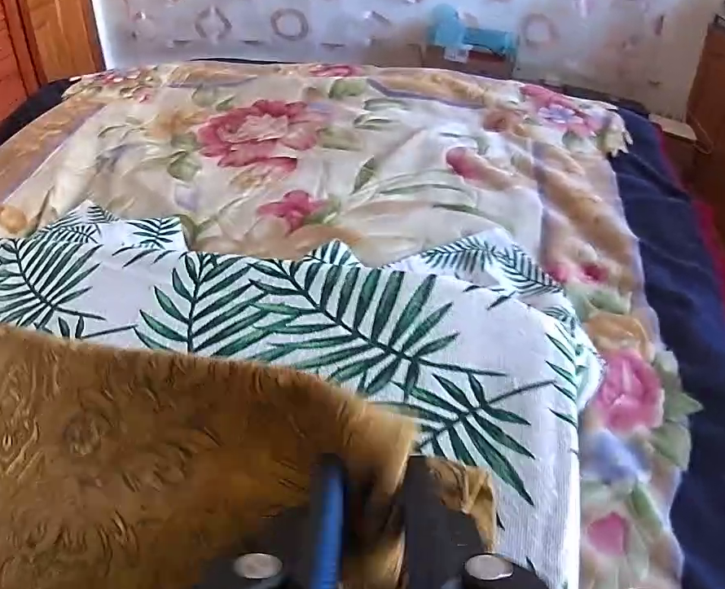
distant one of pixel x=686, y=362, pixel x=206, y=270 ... Pixel x=686, y=362
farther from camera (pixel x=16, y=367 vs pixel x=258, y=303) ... Pixel x=258, y=303
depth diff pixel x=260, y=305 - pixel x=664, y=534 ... -13.7 cm
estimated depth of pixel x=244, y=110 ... 96.0 cm
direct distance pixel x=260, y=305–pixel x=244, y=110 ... 82.8 cm
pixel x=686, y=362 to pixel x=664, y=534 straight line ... 23.5 cm
